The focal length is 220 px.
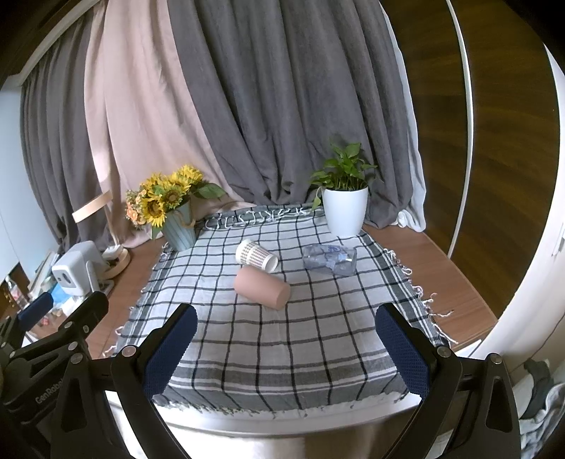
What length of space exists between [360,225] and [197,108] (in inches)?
26.51

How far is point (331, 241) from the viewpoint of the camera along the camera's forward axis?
63.3 cm

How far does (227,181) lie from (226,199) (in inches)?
2.93

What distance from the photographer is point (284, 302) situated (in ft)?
1.441

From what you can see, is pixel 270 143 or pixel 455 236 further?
pixel 270 143

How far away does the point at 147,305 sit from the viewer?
0.478 meters

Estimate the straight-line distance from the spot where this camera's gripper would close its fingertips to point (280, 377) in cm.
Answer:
26.0

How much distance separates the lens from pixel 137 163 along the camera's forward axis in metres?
0.617

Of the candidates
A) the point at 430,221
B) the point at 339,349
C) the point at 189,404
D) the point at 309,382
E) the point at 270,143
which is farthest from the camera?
the point at 270,143

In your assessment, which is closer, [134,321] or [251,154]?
[134,321]

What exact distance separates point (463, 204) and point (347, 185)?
334 mm

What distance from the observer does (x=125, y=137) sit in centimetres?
55.4

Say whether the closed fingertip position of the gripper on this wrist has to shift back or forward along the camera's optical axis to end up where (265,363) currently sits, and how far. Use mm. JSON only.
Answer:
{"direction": "forward", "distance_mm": 205}

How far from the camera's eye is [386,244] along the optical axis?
0.589m

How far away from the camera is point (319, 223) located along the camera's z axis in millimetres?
734

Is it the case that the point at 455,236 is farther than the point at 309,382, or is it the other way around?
the point at 455,236

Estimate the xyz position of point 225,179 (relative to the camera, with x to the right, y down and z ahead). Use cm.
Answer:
(-23.1, -24.2, 79.5)

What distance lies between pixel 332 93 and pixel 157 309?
0.771 metres

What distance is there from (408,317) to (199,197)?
2.277ft

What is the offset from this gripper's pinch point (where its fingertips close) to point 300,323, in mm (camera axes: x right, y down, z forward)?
(29, 122, 274)

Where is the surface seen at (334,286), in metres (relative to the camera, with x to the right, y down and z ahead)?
(0.112, 0.101, 0.477)

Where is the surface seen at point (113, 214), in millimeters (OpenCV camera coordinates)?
(-737, -119, 712)

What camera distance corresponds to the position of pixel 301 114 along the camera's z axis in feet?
2.038

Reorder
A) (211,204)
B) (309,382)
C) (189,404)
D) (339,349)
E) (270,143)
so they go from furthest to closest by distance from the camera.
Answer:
(211,204)
(270,143)
(189,404)
(339,349)
(309,382)

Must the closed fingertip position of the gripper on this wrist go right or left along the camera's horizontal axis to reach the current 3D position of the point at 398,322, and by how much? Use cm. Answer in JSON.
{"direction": "right", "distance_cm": 5.0}

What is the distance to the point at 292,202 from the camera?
0.783 metres

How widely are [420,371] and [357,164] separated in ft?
1.878
